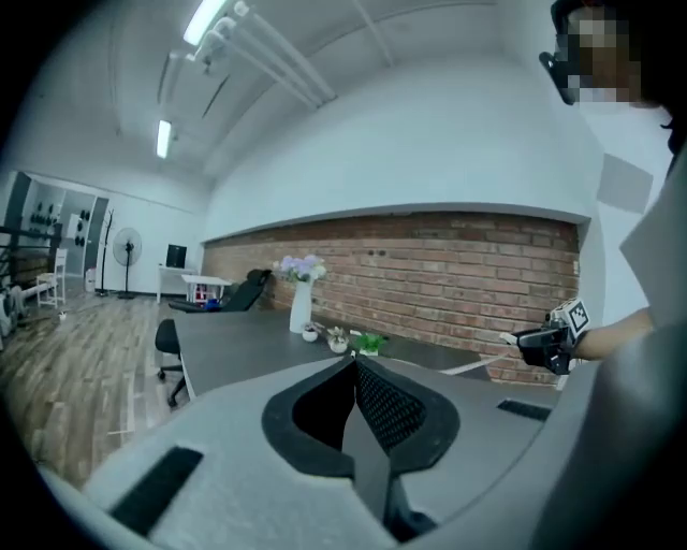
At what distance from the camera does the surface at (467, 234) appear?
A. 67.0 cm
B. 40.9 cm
A. 67.0 cm

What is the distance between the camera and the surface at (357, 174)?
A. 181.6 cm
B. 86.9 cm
B. 86.9 cm

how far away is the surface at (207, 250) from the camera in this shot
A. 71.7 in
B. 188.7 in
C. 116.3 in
C. 116.3 in

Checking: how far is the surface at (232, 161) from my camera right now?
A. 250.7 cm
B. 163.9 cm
A. 250.7 cm

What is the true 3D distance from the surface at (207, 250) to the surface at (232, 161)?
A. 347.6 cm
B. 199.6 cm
B. 199.6 cm

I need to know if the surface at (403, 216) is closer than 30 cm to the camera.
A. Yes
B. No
B. No

